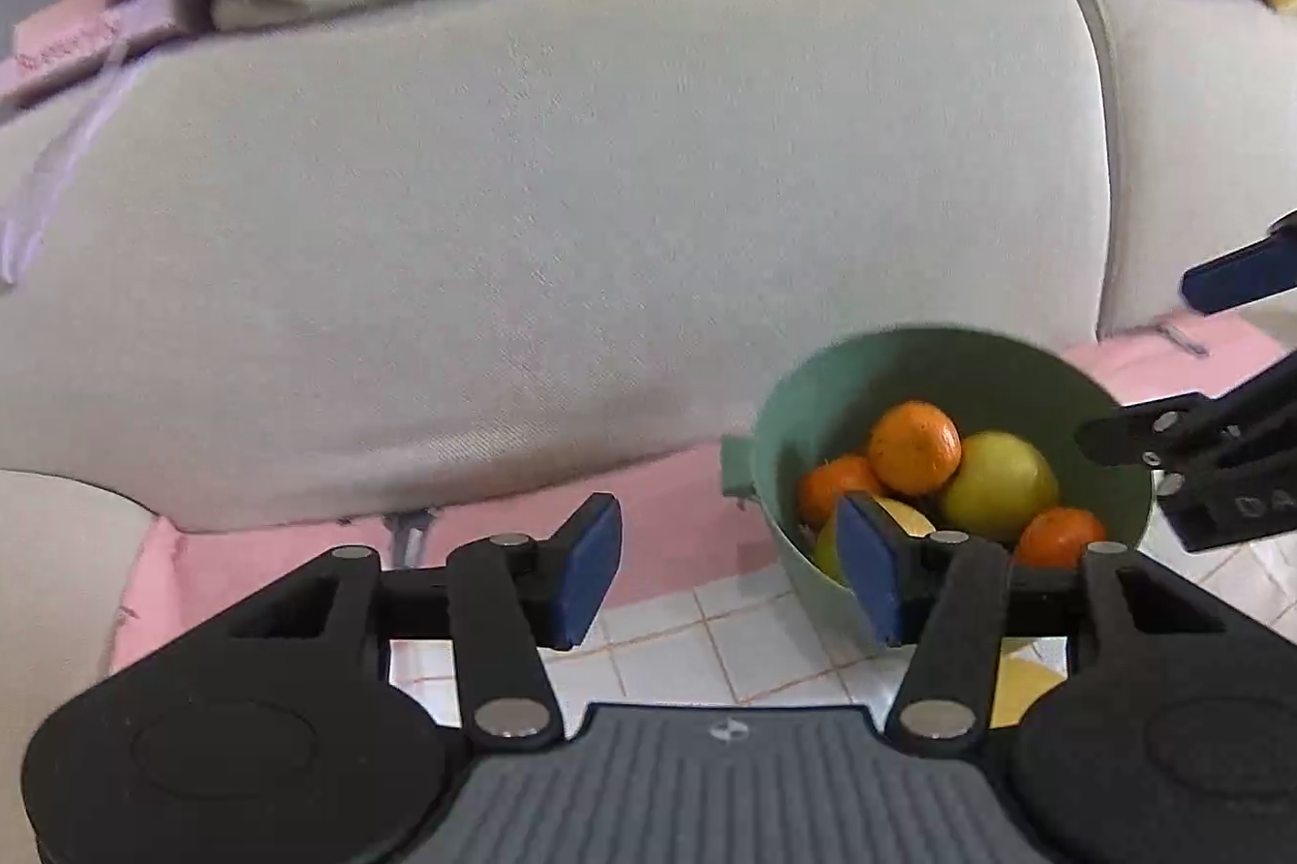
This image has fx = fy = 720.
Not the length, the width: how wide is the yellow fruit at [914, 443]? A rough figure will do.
approx. 5 cm
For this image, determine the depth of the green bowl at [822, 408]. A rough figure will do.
approx. 40 cm
